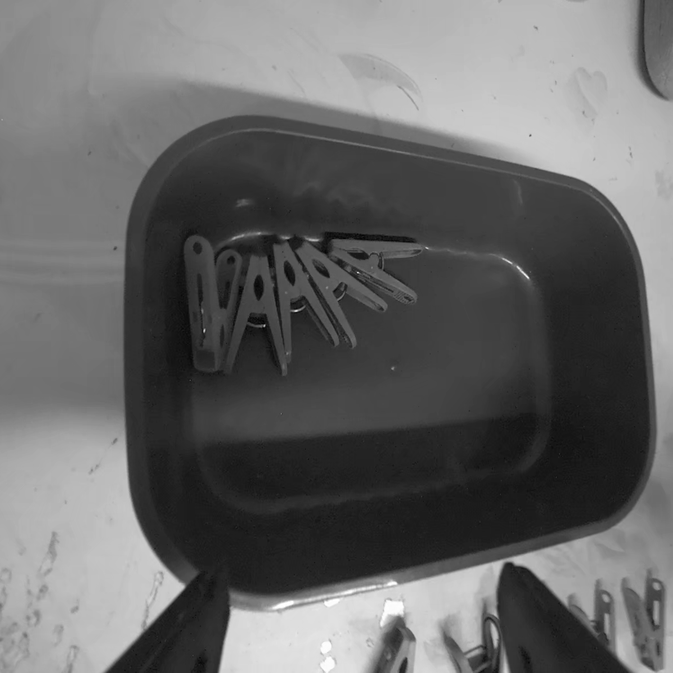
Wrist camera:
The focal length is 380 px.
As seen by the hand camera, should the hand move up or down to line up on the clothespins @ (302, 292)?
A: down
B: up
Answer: B
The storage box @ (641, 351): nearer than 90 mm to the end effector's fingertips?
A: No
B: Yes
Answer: A
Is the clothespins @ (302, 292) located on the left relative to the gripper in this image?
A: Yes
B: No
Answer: A
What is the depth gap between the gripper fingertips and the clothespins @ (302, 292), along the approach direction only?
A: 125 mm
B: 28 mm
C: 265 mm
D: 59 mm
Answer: A
